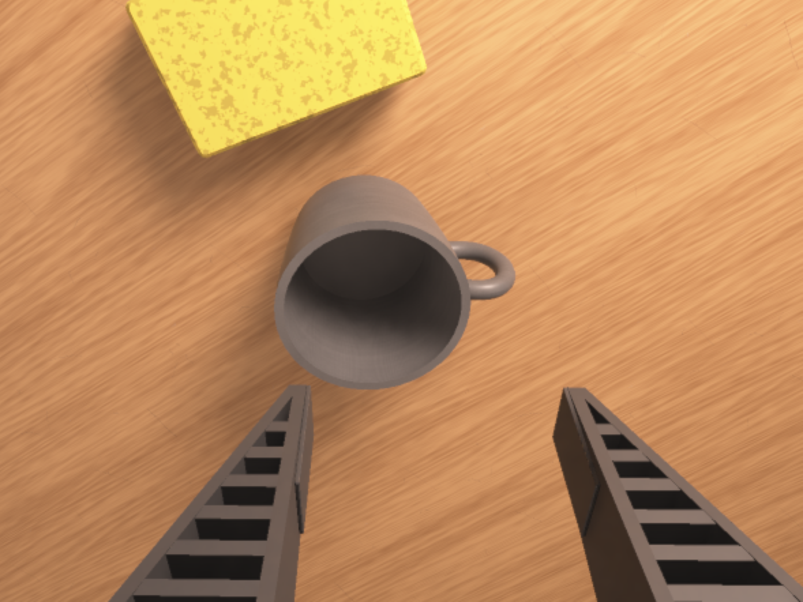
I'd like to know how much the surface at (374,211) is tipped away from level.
88 deg
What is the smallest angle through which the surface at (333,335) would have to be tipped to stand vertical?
5 deg
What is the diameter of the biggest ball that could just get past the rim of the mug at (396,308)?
8.2 cm
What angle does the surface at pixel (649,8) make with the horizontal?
0 deg
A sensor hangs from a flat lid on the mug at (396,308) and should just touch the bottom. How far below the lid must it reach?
7.2 cm
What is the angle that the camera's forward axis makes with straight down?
31 deg
